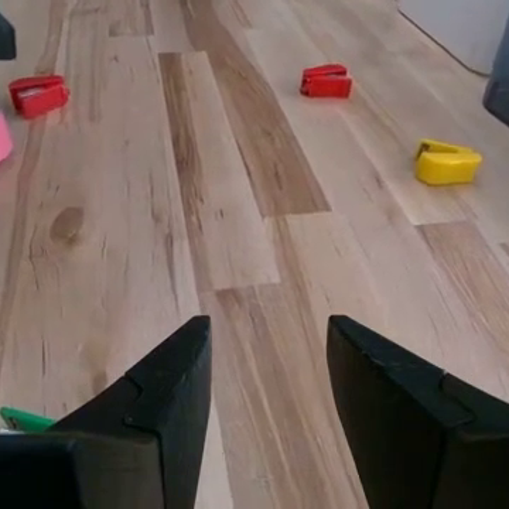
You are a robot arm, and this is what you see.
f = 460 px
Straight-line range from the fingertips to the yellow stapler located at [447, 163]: 23.3 centimeters.
